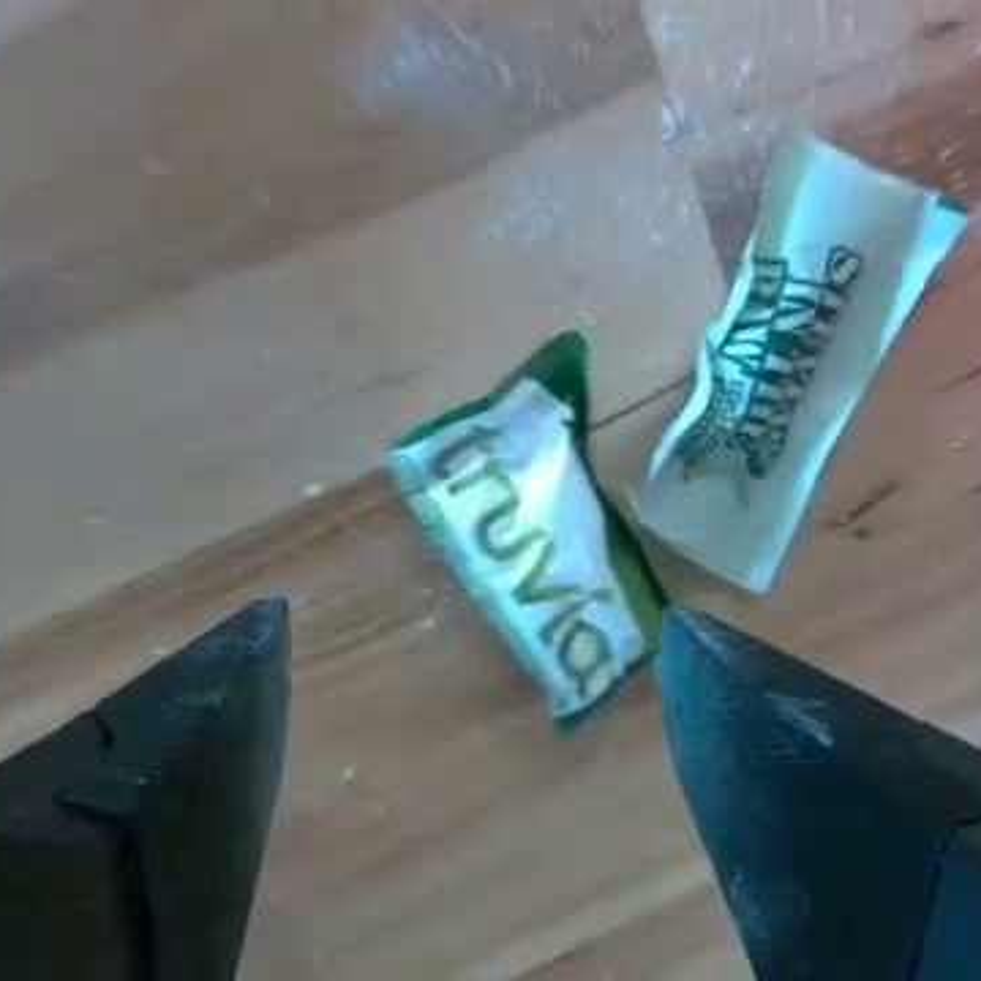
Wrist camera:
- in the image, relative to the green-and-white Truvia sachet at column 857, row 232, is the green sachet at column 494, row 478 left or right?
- Left
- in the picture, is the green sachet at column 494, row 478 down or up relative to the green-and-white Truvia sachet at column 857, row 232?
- Down
